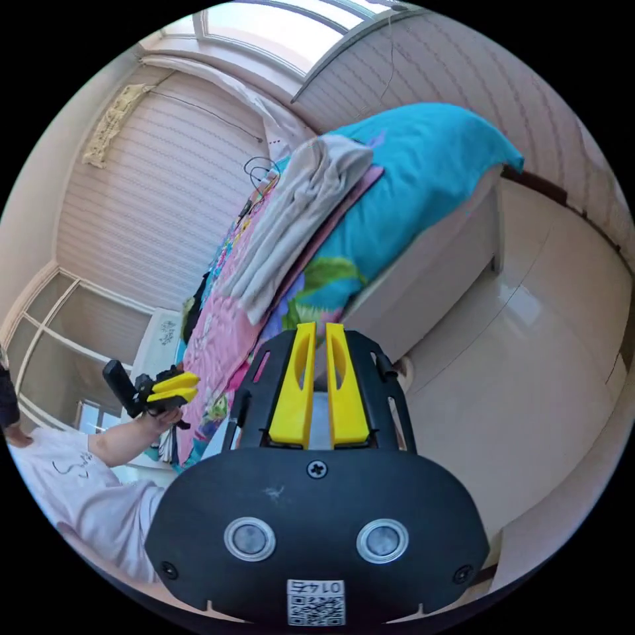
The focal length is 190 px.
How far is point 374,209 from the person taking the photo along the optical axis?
0.196m

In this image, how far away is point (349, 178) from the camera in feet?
0.674

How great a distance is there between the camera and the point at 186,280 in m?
1.824

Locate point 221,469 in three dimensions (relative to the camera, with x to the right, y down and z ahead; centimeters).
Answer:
(-2.9, 4.3, 4.1)

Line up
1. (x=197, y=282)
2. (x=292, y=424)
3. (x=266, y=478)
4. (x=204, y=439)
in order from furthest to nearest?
(x=197, y=282) > (x=204, y=439) > (x=292, y=424) > (x=266, y=478)

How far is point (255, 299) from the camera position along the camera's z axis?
278 mm

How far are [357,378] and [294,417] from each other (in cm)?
3.3

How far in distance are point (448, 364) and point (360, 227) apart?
14.03 inches

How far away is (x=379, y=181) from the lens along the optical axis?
196 mm

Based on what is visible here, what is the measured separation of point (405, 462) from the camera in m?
0.044

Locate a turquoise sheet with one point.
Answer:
(410,159)

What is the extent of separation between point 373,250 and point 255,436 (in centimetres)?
21.3

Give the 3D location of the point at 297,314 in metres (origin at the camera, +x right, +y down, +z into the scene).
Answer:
(-0.028, -0.014, 0.248)

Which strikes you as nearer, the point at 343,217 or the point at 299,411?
the point at 299,411

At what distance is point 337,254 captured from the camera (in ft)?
0.720

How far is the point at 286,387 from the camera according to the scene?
0.076 m

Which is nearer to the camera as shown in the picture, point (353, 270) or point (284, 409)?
point (284, 409)

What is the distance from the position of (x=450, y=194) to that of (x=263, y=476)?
0.289 metres
